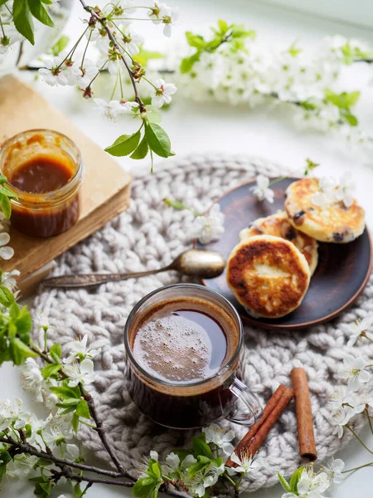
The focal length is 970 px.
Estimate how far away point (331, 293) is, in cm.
72.3
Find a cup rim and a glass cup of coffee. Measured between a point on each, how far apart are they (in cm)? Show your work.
Cup rim: pixel (170, 382), depth ≈ 62.9 cm
Glass cup of coffee: pixel (187, 358), depth ≈ 64.9 cm
Gap in the image plane ≈ 1.7 cm
Depth gap = 64.9 - 62.9 = 2.0 cm
Straight-line distance = sqrt(gap in the image plane^2 + depth gap^2) = sqrt(1.7^2 + 2.0^2) = 2.6 cm
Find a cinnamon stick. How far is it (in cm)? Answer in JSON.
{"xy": [303, 415], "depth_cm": 67.4}
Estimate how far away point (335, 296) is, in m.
0.721
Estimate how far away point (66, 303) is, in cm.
72.5
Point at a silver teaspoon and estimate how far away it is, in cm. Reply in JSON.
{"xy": [179, 264], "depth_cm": 73.3}
